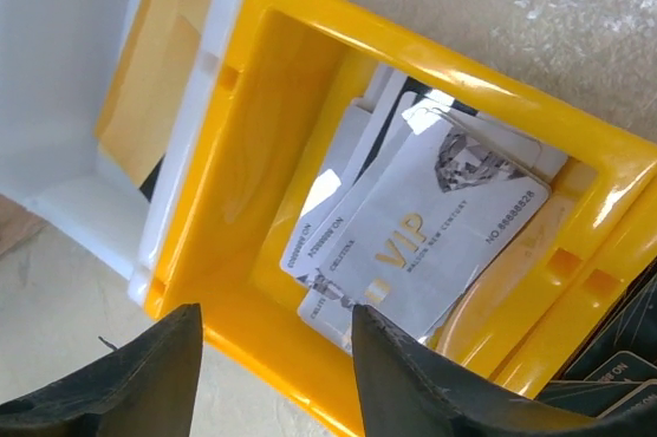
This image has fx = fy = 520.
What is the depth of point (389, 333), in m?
0.113
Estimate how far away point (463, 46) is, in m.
0.207
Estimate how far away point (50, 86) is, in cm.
24.9
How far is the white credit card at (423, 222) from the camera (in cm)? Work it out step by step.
Physical size ~ 5.8 cm
Opposite edges: (365, 175), (481, 270)
Size in the image = sqrt((481 - 365)**2 + (270 - 175)**2) = 150 px
Distance = focal length * physical size / size in the image = 520 * 5.8 / 150 = 20.1 cm
